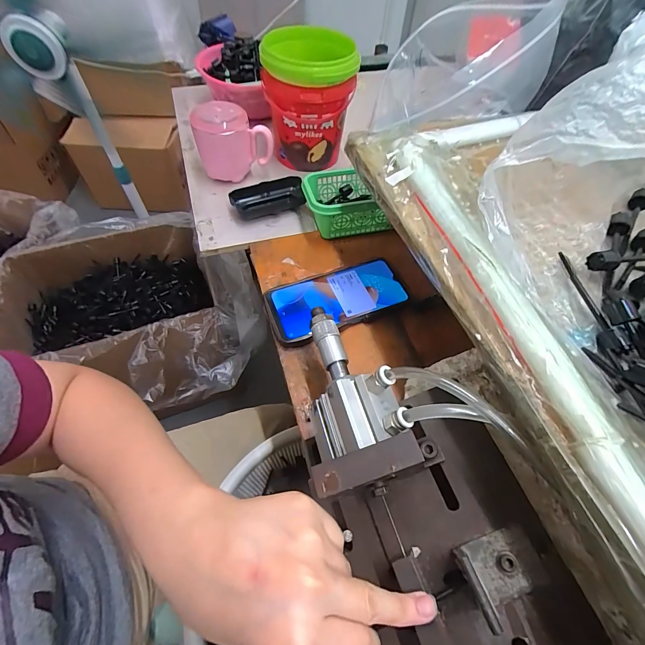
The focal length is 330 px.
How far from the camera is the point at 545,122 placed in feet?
0.719

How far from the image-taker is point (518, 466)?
0.260 meters

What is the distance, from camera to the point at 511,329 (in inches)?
8.37

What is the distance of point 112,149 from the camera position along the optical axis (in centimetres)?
95.7

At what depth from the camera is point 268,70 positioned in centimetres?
44.8

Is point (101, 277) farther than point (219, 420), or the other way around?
point (101, 277)

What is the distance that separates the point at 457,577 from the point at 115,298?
856 mm

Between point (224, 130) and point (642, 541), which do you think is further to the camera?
point (224, 130)

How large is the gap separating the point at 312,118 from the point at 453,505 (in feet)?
1.623

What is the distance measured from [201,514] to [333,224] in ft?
1.157

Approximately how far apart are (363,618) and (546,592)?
129 millimetres

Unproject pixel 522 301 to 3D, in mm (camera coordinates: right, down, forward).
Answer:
(129, -14, 215)

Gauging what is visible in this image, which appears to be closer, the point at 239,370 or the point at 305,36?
the point at 305,36

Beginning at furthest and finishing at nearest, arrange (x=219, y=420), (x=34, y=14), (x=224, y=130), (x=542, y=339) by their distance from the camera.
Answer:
(x=34, y=14) → (x=219, y=420) → (x=224, y=130) → (x=542, y=339)

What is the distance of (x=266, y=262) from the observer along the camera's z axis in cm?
43.4

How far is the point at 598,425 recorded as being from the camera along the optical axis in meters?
0.174

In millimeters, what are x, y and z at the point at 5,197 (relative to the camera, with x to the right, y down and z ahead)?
(-861, -340, 903)

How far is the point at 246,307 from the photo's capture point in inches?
29.15

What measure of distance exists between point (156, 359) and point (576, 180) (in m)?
0.711

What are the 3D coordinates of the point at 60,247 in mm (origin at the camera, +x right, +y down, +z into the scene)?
(-631, -181, 803)

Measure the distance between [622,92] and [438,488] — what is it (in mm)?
287

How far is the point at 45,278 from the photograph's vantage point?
0.817 meters

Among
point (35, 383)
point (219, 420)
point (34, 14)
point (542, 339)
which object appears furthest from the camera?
point (34, 14)
